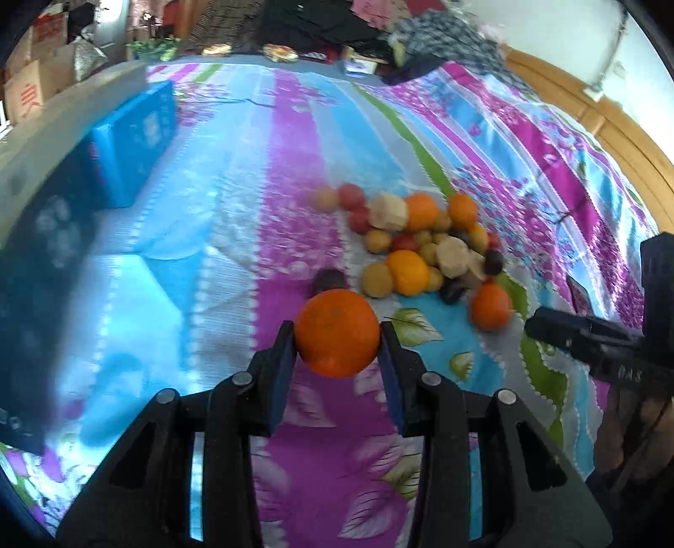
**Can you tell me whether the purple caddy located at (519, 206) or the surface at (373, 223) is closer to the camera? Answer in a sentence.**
I can't tell, because I don't see any purple caddy.

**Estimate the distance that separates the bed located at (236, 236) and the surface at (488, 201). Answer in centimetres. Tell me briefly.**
35.9 cm or so.

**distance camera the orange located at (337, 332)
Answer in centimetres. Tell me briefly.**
Maybe 9.9 cm.

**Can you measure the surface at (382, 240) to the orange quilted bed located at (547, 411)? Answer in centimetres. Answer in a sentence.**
I'd need a view that shows the orange quilted bed, and this one doesn't.

